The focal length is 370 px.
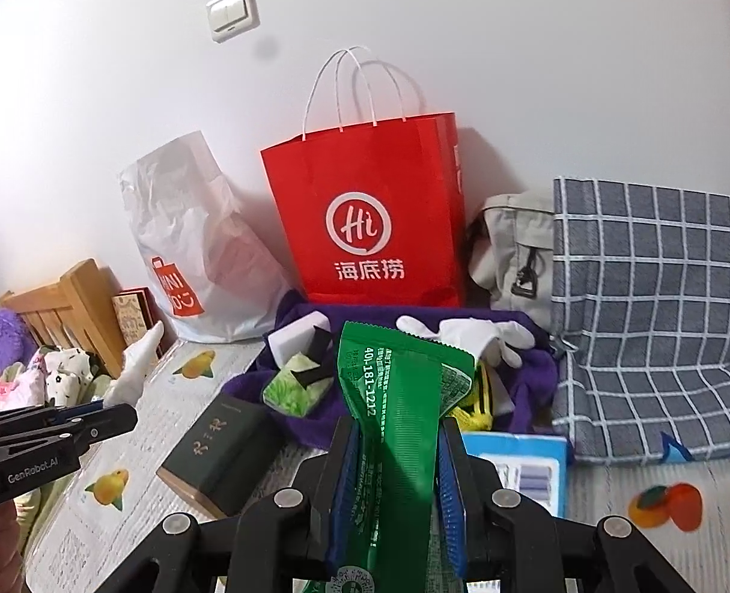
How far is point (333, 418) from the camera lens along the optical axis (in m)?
0.391

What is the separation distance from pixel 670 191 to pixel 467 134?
280 mm

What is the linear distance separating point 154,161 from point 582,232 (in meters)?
0.500

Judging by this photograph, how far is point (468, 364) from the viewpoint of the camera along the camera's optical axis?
0.135m

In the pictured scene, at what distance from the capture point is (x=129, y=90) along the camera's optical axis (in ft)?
1.856

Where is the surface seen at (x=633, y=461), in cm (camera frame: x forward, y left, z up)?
(24.4, -24.1, -14.4)

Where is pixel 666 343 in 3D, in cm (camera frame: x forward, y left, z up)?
(31.8, -34.3, -4.5)

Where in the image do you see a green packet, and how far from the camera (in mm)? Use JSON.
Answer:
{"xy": [396, 465], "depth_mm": 101}

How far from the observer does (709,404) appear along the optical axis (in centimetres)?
24.9

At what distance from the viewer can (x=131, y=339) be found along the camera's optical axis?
0.899 metres

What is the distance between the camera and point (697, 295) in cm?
29.7

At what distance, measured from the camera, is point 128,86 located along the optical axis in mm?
561

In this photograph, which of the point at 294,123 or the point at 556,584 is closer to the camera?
the point at 556,584

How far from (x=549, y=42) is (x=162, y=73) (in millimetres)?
649

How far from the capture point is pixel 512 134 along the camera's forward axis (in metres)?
0.449

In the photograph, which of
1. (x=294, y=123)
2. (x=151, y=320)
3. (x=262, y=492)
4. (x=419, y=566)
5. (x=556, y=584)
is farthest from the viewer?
(x=151, y=320)

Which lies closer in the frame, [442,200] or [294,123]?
[442,200]

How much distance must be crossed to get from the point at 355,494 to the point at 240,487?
0.924ft
